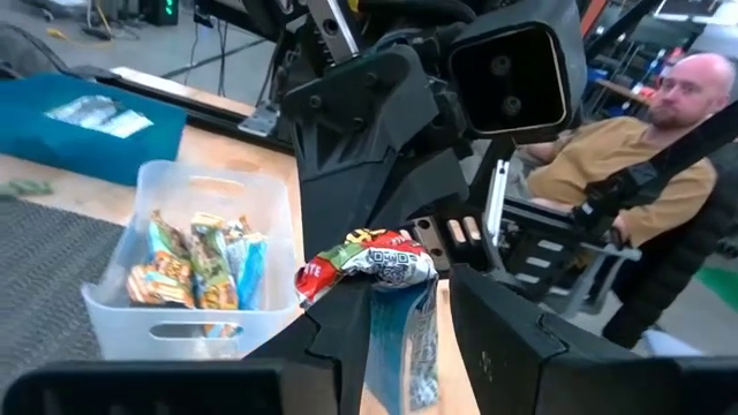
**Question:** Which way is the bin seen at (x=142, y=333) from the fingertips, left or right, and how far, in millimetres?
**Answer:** 159 millimetres to the left

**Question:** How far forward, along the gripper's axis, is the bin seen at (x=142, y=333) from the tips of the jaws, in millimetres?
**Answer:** 101 millimetres

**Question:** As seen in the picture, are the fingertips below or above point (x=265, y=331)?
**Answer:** Above

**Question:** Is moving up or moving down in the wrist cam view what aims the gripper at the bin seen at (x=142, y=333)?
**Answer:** Down

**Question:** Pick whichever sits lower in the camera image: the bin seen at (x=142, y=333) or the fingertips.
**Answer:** The bin seen at (x=142, y=333)

